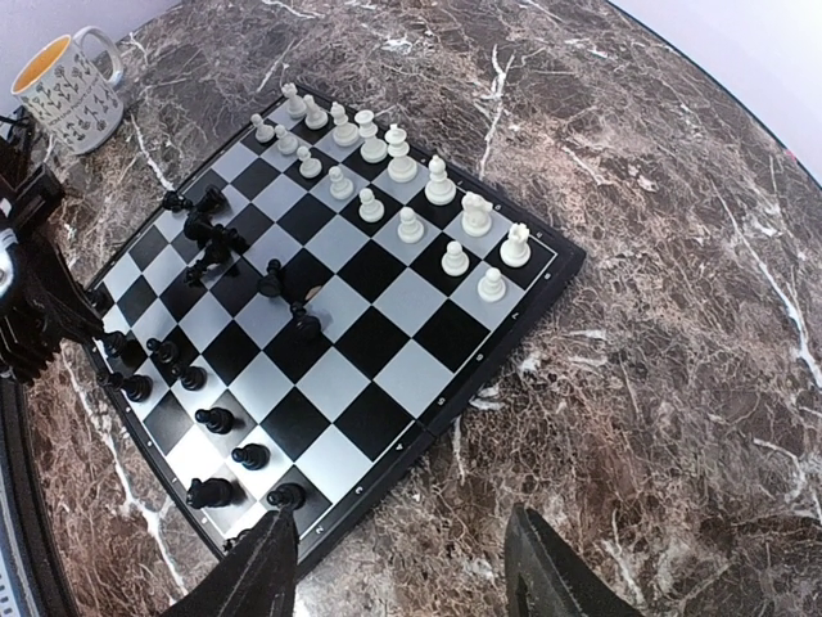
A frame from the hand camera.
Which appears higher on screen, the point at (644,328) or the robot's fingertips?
the point at (644,328)

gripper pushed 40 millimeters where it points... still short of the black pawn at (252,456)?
yes

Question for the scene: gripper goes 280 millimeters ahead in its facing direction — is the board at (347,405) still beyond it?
no

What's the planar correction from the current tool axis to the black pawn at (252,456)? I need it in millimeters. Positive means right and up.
-82, -83

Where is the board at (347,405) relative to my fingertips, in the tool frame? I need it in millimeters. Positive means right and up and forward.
-29, -63, 129

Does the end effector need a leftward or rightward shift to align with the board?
left

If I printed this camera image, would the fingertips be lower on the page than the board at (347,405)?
yes

